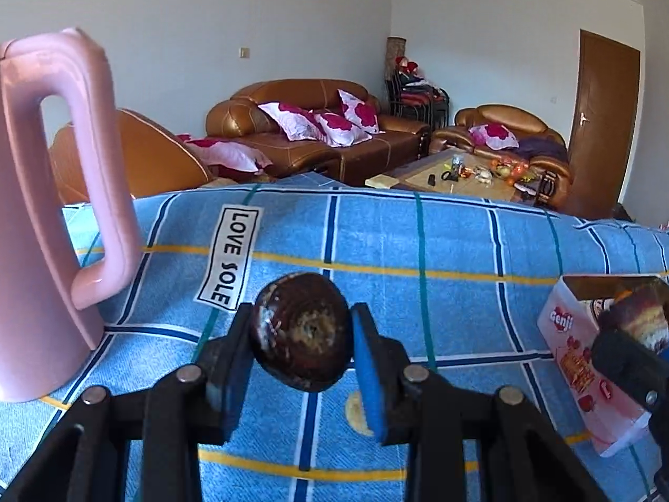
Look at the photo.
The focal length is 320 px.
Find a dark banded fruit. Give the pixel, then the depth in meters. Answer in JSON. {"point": [302, 330], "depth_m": 0.098}
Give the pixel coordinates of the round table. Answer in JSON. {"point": null}
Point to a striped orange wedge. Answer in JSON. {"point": null}
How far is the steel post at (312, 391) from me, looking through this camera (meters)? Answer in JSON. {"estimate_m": null}
